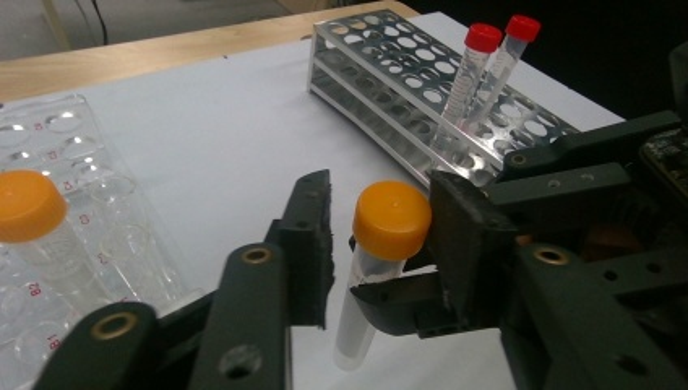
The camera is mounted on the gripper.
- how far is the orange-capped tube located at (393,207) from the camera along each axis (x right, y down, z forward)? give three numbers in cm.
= (1.4, 0.3, 9.7)
